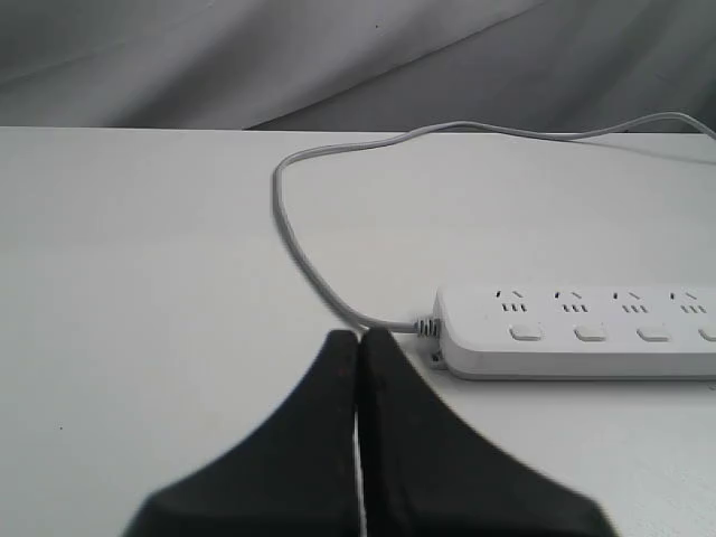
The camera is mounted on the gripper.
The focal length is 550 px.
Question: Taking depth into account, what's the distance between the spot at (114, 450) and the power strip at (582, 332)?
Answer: 27.9 centimetres

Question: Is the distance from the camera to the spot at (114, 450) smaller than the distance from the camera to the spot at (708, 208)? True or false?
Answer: true

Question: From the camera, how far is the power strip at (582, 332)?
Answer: 34.0 centimetres

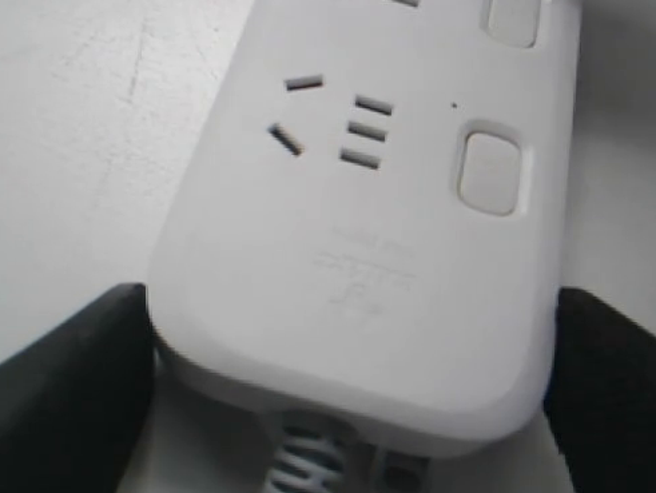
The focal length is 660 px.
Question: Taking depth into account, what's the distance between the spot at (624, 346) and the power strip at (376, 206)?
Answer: 4.4 centimetres

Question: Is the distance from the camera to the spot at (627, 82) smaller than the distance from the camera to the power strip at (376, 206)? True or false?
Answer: false

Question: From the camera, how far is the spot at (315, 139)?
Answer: 11.7 centimetres

